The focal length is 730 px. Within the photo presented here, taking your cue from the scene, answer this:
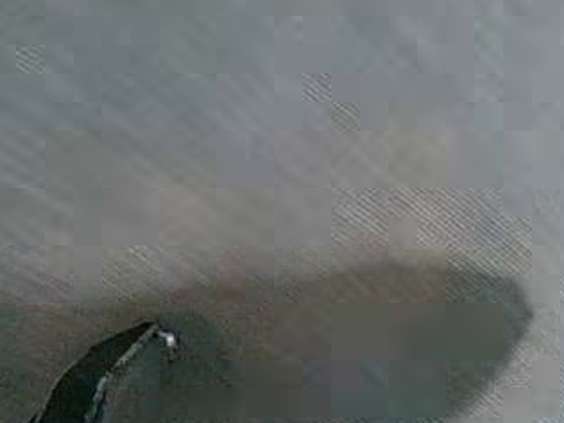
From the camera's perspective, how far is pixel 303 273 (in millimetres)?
108

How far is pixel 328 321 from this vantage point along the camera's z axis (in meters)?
0.111

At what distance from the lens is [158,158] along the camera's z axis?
9.9 centimetres

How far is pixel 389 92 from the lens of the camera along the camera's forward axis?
112 millimetres

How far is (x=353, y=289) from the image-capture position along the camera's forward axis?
4.38 inches

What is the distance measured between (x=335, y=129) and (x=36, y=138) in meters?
0.041

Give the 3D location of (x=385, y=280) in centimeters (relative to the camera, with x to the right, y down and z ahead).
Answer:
(1.6, 1.1, 11.3)

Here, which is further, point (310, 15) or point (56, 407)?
point (310, 15)

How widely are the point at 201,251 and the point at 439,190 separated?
0.130 feet

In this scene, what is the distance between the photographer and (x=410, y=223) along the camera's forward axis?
0.114 m

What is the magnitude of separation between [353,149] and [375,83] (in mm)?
11

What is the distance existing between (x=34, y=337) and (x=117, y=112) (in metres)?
0.032

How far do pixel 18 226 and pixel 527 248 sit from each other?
81 millimetres

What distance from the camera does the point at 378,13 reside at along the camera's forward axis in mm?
111

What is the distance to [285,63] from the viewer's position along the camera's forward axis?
0.354 ft

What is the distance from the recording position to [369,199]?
0.364ft

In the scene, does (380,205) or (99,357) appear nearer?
(99,357)

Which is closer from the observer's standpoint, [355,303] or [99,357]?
[99,357]

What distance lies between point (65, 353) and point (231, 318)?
0.076ft

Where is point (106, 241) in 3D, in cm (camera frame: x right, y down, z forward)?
(-2.3, 0.4, 9.9)

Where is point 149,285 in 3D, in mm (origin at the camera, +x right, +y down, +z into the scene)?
(-18, 10, 101)
